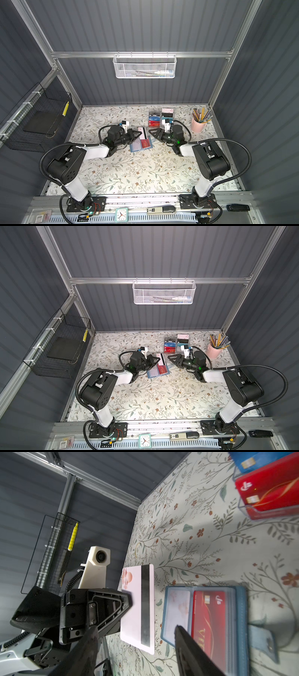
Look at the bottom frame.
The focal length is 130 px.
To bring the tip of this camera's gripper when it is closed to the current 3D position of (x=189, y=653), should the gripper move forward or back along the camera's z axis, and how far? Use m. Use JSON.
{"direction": "back", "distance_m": 0.018}

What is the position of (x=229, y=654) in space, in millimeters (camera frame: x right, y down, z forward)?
(88, 95, 153)

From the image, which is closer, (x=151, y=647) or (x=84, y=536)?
(x=151, y=647)

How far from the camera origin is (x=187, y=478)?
342 millimetres

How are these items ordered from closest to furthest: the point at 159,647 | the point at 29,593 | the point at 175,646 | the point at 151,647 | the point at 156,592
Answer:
1. the point at 175,646
2. the point at 151,647
3. the point at 29,593
4. the point at 159,647
5. the point at 156,592

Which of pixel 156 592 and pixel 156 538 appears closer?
pixel 156 592

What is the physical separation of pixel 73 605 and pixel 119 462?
0.56 m

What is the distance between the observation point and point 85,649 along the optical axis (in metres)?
0.07

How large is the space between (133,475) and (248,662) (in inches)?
25.77

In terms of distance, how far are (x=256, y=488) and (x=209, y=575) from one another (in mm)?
118

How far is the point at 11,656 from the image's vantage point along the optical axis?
0.724ft

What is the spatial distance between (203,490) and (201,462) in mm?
84

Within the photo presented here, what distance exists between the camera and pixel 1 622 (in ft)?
1.70

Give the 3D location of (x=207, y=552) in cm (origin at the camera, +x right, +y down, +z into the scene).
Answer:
(9.9, -1.9, 23.0)

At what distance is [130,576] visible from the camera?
0.16 meters

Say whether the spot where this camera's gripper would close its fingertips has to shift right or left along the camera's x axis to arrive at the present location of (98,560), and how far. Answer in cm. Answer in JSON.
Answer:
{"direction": "left", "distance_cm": 8.0}

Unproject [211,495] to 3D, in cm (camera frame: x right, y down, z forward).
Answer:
(11.7, -12.4, 25.3)

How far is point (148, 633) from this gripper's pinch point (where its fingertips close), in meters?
0.05

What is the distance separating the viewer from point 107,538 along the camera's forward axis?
70.8cm

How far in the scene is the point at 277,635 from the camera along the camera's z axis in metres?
0.14

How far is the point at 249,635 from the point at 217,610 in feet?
0.12

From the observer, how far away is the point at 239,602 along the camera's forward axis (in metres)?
0.16

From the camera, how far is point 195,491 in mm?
297

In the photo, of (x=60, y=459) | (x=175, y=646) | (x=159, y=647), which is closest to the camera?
(x=175, y=646)

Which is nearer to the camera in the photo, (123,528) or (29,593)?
(29,593)

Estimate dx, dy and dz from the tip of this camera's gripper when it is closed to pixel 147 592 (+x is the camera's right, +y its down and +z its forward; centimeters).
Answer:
(0.8, -1.9, 4.7)

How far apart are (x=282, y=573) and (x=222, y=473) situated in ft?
0.63
